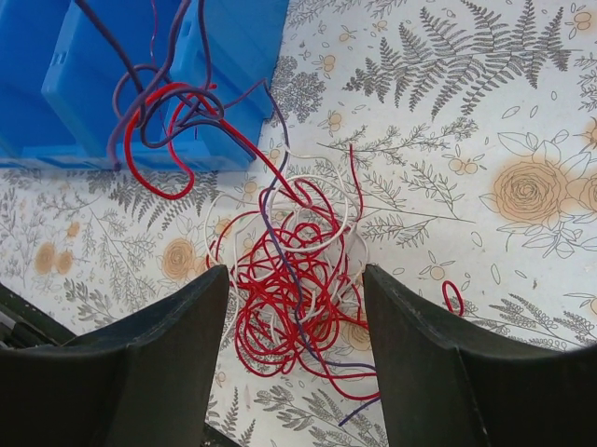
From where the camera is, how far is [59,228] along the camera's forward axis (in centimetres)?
44.2

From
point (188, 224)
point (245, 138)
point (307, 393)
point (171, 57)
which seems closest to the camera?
point (171, 57)

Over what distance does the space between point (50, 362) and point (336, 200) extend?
254 mm

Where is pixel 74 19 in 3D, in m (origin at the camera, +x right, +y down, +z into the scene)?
(-0.191, -0.177, 0.308)

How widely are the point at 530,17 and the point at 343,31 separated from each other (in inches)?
5.65

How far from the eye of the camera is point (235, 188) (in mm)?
336

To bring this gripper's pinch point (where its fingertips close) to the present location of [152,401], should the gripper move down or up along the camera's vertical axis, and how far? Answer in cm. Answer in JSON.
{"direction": "down", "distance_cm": 1.7}

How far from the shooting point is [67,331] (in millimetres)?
394

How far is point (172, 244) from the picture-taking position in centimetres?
35.4

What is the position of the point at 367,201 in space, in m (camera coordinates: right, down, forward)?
(0.052, -0.020, 0.277)

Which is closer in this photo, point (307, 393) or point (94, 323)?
point (307, 393)

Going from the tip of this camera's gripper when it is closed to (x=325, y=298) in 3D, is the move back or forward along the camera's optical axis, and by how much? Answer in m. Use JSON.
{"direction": "forward", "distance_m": 0.121}

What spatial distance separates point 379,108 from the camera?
291mm

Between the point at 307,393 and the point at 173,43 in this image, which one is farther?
the point at 307,393

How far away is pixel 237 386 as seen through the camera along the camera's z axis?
0.289 m

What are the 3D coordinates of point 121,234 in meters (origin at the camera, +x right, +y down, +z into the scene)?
(-0.189, 0.007, 0.390)

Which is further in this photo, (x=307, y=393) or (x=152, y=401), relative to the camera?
(x=307, y=393)

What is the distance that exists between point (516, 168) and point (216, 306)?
214 millimetres

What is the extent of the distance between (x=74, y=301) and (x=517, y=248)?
1.395 ft

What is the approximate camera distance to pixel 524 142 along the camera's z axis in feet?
0.784

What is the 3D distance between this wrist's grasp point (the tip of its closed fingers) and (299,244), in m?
0.136

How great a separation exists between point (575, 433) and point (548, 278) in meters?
0.211

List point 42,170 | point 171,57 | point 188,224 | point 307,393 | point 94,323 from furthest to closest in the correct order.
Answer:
point 42,170, point 94,323, point 188,224, point 307,393, point 171,57

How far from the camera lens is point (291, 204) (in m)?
0.306

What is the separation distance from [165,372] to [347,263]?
0.202 metres

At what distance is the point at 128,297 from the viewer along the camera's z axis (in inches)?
14.32

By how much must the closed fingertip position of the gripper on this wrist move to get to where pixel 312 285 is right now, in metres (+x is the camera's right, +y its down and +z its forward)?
(0.011, 0.025, 0.131)
